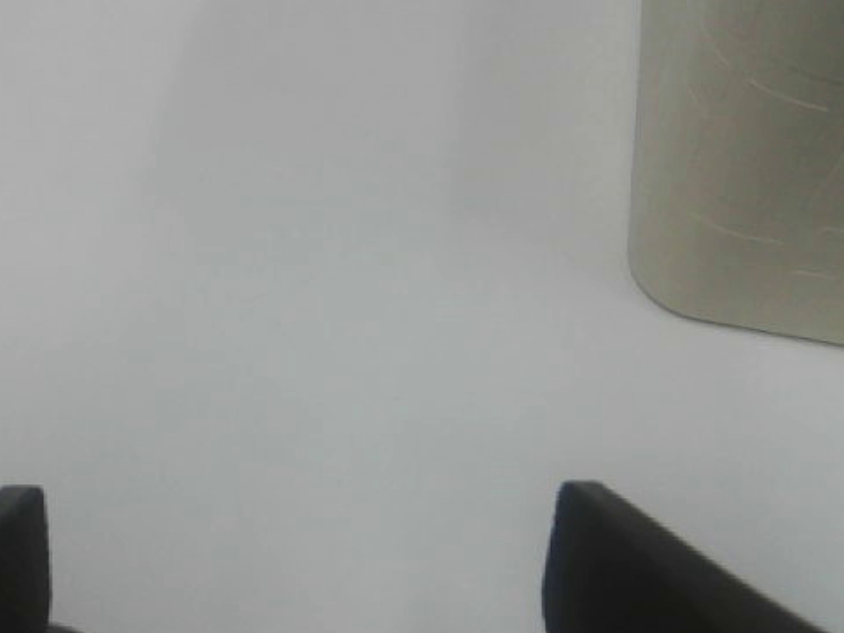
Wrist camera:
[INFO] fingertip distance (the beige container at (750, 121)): 25.4 cm
